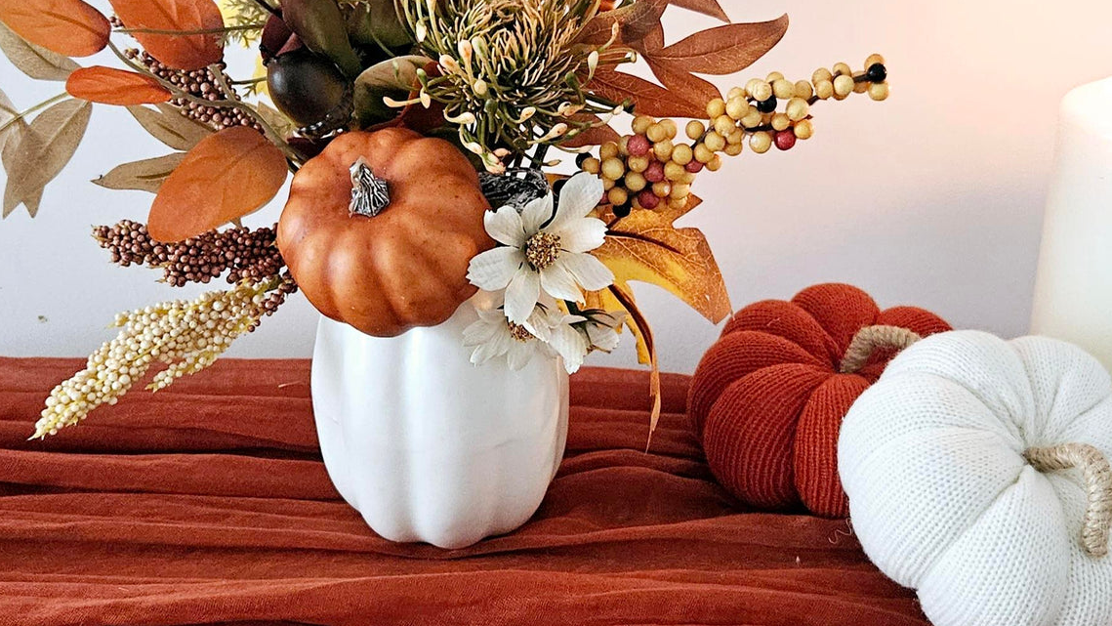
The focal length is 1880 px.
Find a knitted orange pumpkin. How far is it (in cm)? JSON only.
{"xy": [794, 392], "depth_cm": 67.6}
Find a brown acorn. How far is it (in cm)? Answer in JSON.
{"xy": [308, 86], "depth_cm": 60.2}
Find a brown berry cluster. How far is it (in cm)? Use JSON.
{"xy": [720, 134], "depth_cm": 59.3}
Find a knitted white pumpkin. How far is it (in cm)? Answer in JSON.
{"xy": [1011, 492], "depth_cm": 59.2}
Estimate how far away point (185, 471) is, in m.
0.699
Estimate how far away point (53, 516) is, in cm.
67.2
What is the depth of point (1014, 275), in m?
0.829
